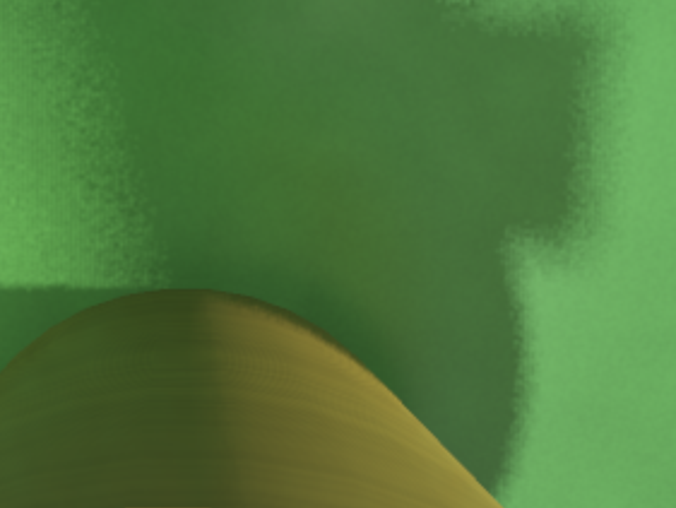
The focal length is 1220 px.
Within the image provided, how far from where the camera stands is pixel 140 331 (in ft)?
0.41

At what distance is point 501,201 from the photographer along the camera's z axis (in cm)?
15.2

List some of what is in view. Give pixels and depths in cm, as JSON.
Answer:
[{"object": "cup", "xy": [186, 473], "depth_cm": 7.9}]

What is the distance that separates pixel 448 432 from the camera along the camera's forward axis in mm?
160

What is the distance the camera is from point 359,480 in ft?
0.27

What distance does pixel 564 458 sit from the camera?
0.535 ft

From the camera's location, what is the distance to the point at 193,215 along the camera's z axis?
14.8 centimetres

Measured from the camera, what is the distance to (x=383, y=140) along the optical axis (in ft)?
0.48
